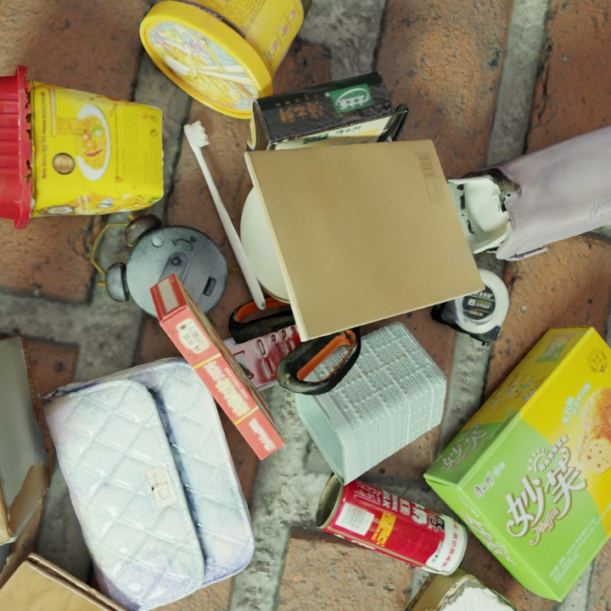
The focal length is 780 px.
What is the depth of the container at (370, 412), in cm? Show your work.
Endpoints: (311, 439), (432, 359)
True span ≈ 12.7 cm
Span in the image = sqrt((432 - 311)^2 + (439 - 359)^2) = 145 px
Distance = focal length * true span / span in the image = 780 * 12.7 / 145 = 68.3 cm
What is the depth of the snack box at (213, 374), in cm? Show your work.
Endpoints: (155, 284), (276, 450)
True span ≈ 16.7 cm
Span in the image = sqrt((276 - 155)^2 + (450 - 284)^2) = 205 px
Distance = focal length * true span / span in the image = 780 * 16.7 / 205 = 63.5 cm
